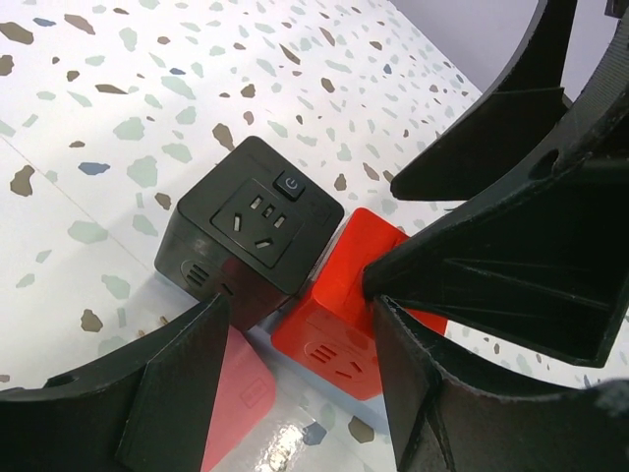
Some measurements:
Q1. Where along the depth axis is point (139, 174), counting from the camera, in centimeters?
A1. 23.7 cm.

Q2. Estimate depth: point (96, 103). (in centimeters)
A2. 24.5 cm.

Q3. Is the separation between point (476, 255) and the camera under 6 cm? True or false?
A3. False.

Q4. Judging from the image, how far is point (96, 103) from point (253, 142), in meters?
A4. 0.138 m.

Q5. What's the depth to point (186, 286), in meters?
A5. 0.185 m.

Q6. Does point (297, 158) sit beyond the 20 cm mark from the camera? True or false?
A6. True.

